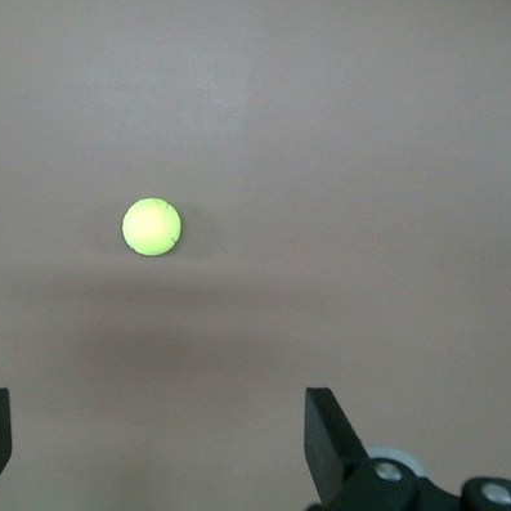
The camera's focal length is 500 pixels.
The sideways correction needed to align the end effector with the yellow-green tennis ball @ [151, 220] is 0.034 metres to the left.
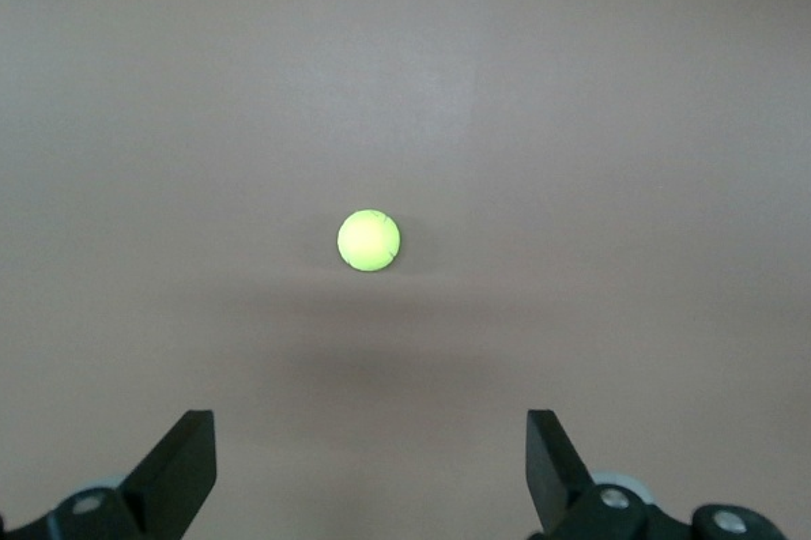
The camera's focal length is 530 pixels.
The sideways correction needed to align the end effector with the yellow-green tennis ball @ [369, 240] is 0.028 metres to the left.
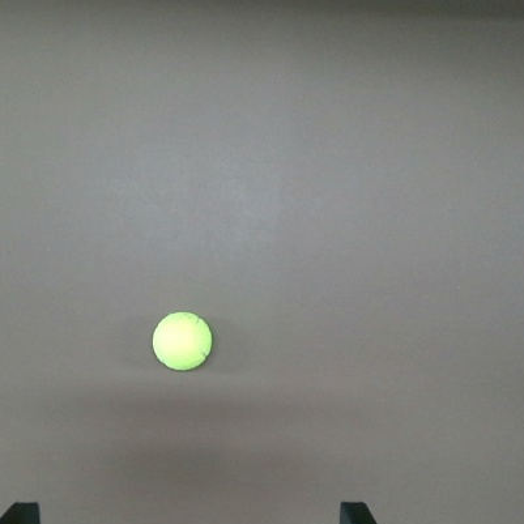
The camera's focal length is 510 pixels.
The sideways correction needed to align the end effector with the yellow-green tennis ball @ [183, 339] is 0.034 metres to the left.
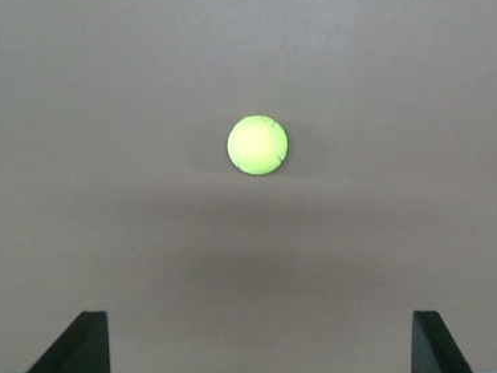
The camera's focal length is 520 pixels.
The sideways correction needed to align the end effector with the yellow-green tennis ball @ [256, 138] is 0.031 metres to the left.
